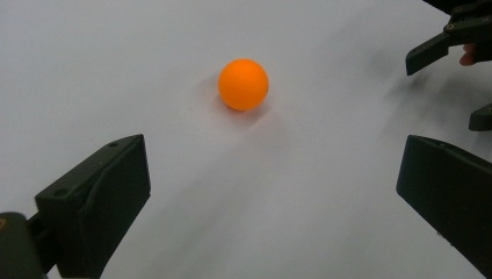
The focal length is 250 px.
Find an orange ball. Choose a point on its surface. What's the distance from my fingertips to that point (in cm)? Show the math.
Where the fingertips would meet: pixel (268, 154), depth ≈ 11.2 cm
Orange ball: pixel (243, 78), depth ≈ 18.6 cm
Forward = object depth − fingertip depth = 18.6 − 11.2 = 7.4 cm
Right of the fingertips ≈ -1.2 cm
Down from the fingertips ≈ -5.1 cm
Total distance = √(forward² + right² + down²) = √(7.4² + (-1.2)² + (-5.1)²) = 9.1 cm
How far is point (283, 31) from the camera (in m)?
0.279
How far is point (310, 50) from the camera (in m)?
0.272
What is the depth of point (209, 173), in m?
0.178
